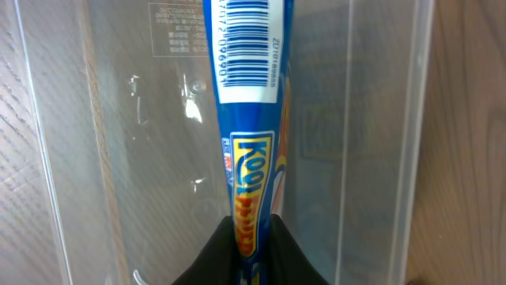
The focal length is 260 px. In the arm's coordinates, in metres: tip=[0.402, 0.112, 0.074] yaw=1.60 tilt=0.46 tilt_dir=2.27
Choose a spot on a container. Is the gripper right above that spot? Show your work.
Container: at (115, 207)
Spot straight below the gripper: (205, 175)
Offset right in the image ≈ -0.058 m
Offset up in the image ≈ -0.016 m
Image right, in the arm's axes = (cos(yaw), sin(yaw)) = (cos(1.60), sin(1.60)) = (-0.029, 1.000)
Image up, in the arm's axes = (-sin(yaw), cos(yaw)) = (-1.000, -0.029)
Move = offset right · image right + offset up · image up = -0.058 · (-0.029, 1.000) + (-0.016) · (-1.000, -0.029) = (0.018, -0.058) m
Target = tip + move = (0.402, 0.112) + (0.018, -0.058) = (0.420, 0.054) m
Distance to move = √(0.018² + (-0.058)²) = 0.061 m
Lined up (within 0.02 m)? 0.061 ≥ 0.02, so no
